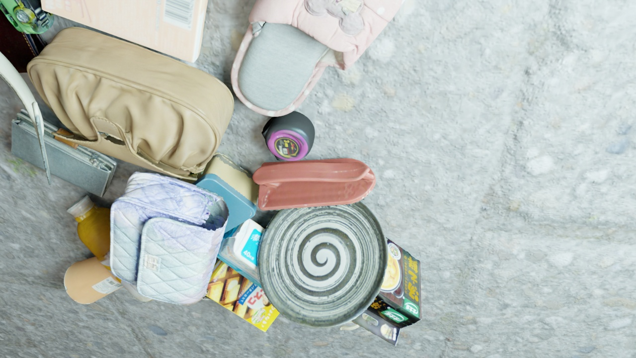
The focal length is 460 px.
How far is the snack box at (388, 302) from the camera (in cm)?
63.9
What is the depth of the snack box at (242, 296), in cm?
74.3
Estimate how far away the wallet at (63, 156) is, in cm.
61.3
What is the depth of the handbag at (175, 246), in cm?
59.3
